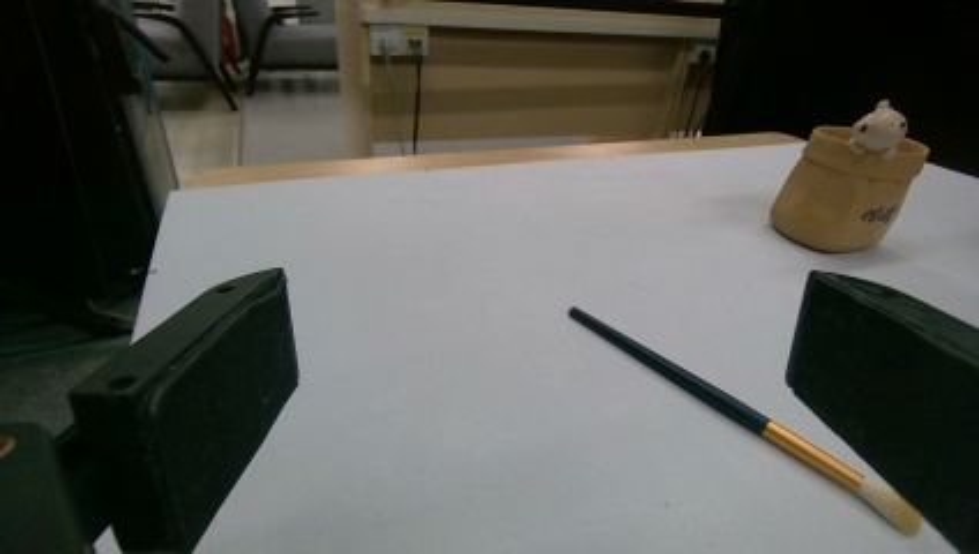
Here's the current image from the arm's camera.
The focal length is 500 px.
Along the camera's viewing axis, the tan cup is 34.8 cm out.
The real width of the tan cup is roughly 7.7 cm.
